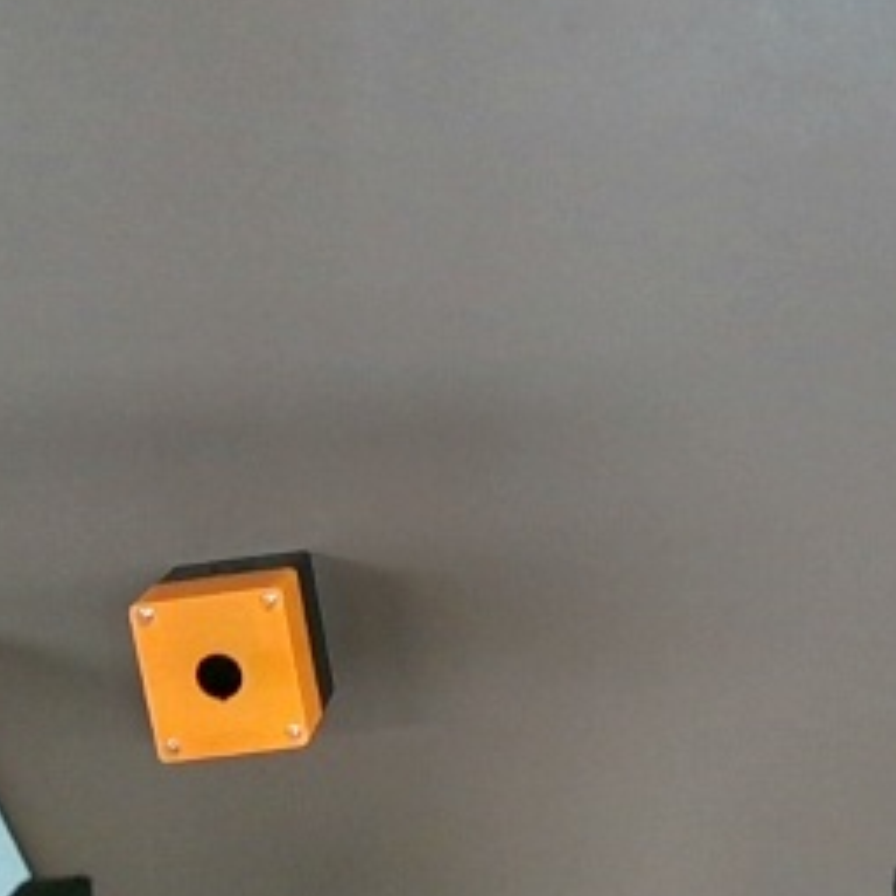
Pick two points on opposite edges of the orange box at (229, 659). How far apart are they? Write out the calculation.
Real size: about 8.2 cm
Edge pixels: (142, 673), (322, 645)
Size in pixels = sqrt((322 - 142)^2 + (673 - 645)^2) = 182 px
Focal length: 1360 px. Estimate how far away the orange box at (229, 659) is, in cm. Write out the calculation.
Distance = focal length * real size / size in pixels = 1360 * 8.2 / 182 = 61.3 cm
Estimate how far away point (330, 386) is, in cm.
65.8
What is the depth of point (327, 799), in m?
0.695
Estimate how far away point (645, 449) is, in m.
0.659
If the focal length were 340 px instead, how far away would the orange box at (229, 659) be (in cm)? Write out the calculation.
Distance = focal length * real size / size in pixels = 340 * 8.2 / 182 = 15.3 cm
